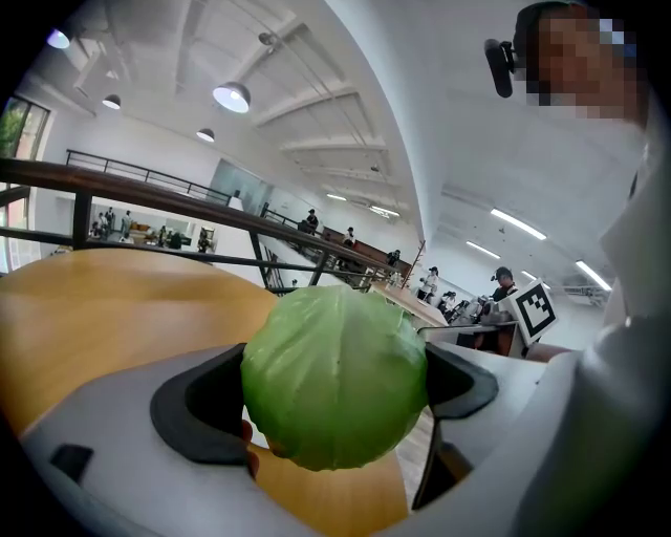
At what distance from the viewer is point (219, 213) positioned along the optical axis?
55.6cm

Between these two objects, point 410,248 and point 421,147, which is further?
point 410,248

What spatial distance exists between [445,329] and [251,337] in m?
0.406

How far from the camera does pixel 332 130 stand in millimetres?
3704

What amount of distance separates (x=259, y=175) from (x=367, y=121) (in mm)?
4892

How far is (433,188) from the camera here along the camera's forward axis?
9.361 feet

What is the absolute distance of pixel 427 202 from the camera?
2.905 m

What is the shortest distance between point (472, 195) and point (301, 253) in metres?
5.475

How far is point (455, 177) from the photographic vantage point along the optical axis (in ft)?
10.079

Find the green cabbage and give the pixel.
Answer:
(336, 378)

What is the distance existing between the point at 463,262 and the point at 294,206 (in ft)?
26.475

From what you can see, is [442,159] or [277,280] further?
[277,280]

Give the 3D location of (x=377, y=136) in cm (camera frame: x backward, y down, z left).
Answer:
(-318.6, -319.6, -102.7)

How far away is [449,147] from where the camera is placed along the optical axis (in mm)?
2355

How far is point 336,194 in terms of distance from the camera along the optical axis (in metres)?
7.292

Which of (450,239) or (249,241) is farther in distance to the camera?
(450,239)

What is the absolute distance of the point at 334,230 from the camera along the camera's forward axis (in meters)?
7.330

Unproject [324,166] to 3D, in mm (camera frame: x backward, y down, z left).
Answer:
(-6042, -4252, 502)
